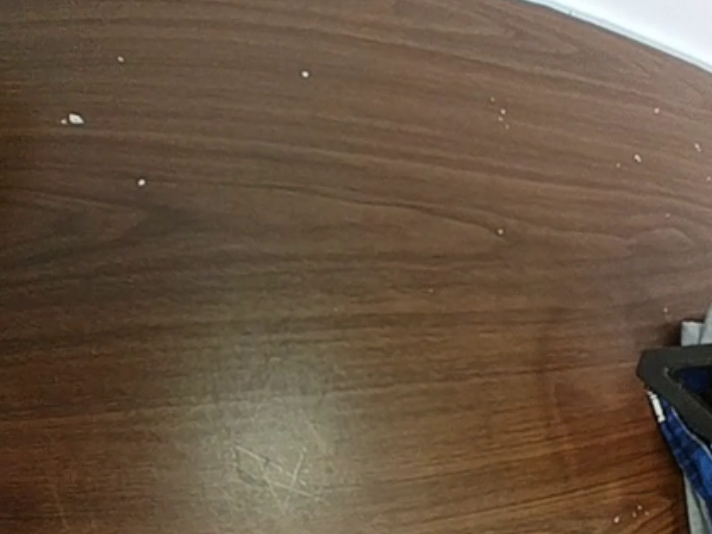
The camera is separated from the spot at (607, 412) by 0.319 m.
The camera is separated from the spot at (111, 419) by 0.228 m.
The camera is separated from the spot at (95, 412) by 0.227 m.
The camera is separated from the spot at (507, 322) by 0.317 m.
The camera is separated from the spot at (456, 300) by 0.311 m.
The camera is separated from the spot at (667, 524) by 0.302 m.
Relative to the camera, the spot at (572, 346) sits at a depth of 0.328 m.
